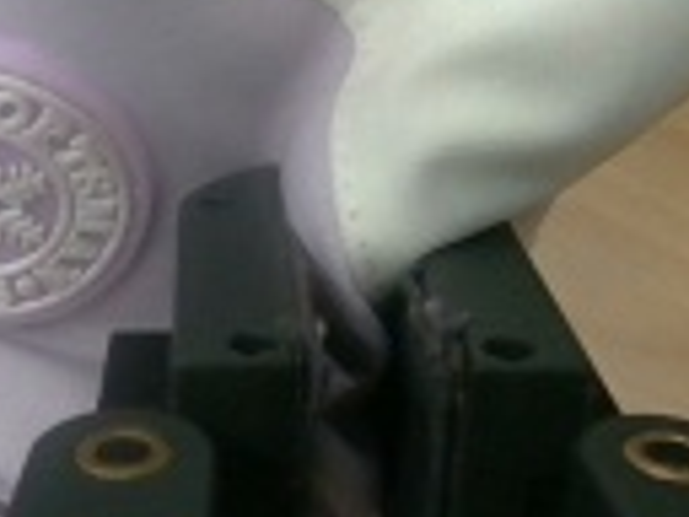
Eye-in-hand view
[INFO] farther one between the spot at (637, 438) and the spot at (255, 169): The spot at (255, 169).
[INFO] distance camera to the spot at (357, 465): 9.9 cm.
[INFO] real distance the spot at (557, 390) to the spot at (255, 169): 3.2 cm.
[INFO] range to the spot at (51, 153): 9.0 cm.
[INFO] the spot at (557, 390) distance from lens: 8.0 cm.
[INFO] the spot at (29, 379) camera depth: 10.5 cm.
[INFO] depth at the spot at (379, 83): 9.1 cm.
